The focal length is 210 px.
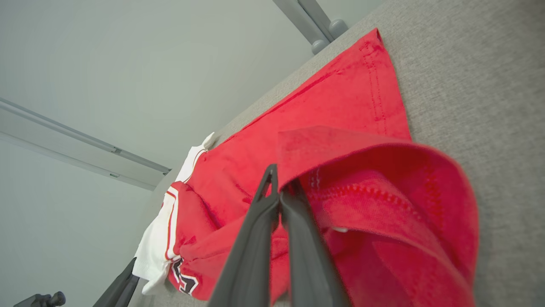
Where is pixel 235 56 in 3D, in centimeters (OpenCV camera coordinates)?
(-9.7, -26.5, 57.5)

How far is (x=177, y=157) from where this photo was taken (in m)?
1.003

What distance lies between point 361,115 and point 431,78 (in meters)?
0.044

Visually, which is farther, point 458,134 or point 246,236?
point 458,134

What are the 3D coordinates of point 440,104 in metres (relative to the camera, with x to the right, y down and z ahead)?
(0.090, -0.026, 0.108)

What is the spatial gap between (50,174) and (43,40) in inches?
20.07

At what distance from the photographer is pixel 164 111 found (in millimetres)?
761

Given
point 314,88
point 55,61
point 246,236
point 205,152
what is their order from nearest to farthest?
1. point 246,236
2. point 314,88
3. point 205,152
4. point 55,61

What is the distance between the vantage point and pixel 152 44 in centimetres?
55.7

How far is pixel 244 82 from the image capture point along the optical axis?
2.108ft

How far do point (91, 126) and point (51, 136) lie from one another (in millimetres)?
161

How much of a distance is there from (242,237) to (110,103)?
2.975 ft

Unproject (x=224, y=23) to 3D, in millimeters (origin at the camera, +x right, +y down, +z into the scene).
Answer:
(-114, -317, 504)

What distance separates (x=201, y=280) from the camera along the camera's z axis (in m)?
0.182

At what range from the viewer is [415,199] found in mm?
95

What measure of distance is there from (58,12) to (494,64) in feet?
2.674

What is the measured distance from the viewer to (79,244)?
30.37 inches

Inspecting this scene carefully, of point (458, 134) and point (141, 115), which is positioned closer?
point (458, 134)

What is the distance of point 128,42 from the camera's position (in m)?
0.553

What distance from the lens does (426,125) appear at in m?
0.108

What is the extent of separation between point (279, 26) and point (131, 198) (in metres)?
0.953

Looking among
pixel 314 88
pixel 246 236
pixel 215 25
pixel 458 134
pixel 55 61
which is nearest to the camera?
pixel 246 236

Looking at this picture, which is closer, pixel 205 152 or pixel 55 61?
pixel 205 152
